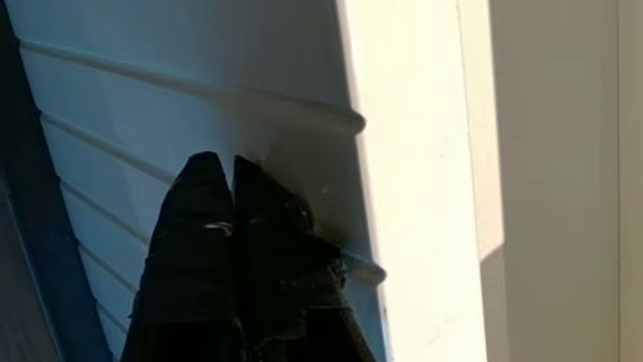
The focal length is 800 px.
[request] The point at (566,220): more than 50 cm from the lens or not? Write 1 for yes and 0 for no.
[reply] 0
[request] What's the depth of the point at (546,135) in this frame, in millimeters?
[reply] 313
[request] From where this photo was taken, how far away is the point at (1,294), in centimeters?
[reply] 49.6
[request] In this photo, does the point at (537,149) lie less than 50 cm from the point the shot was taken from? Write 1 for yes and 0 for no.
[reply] 1
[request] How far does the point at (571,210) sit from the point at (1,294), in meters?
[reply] 0.350
